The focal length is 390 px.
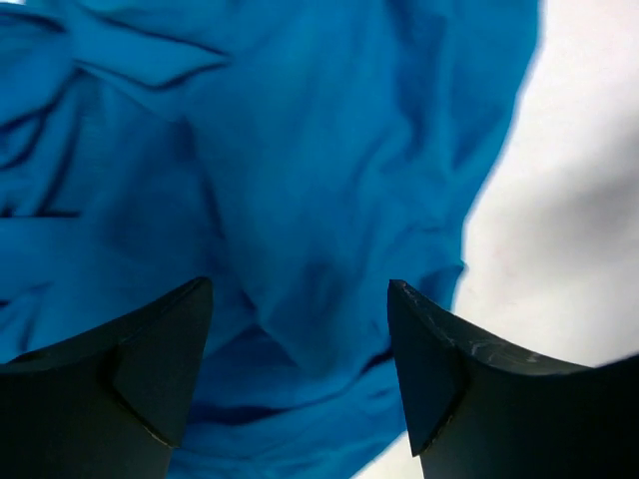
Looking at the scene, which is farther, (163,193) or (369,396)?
(369,396)

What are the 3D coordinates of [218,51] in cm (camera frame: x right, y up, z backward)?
(-3.8, 7.8, -15.9)

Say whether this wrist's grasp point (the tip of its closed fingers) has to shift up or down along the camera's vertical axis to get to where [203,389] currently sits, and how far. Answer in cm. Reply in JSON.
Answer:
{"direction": "down", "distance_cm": 5.7}

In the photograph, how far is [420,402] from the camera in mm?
102

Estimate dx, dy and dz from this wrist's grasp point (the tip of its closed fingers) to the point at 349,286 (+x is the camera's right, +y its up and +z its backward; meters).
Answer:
(0.025, -0.006, -0.052)

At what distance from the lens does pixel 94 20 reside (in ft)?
0.458

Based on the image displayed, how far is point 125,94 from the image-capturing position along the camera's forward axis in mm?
154

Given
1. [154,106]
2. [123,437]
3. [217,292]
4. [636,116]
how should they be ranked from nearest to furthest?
[123,437] → [154,106] → [217,292] → [636,116]

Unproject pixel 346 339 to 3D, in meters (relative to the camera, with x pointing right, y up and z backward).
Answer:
(0.018, -0.050, -0.204)

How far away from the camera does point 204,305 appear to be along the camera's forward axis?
140 mm

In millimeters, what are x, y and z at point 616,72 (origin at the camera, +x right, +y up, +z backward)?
(204, 115, -260)

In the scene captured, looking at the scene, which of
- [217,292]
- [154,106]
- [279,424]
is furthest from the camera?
[279,424]

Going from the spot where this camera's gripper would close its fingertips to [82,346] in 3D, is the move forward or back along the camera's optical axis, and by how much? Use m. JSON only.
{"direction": "back", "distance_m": 0.067}

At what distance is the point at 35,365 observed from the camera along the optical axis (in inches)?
2.65

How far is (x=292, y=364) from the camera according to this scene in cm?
20.5

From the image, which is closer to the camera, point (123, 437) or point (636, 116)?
point (123, 437)

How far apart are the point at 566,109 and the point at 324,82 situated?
18.3cm

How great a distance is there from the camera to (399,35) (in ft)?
0.585

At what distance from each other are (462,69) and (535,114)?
88 millimetres

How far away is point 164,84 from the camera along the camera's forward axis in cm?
15.5

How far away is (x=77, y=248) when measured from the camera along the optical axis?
165 millimetres

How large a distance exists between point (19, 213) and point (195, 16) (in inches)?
4.12

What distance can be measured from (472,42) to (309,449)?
231mm

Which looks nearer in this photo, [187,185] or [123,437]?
[123,437]

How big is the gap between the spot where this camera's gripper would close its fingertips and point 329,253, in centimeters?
4.9

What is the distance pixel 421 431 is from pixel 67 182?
157 millimetres

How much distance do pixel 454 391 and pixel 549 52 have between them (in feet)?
0.809
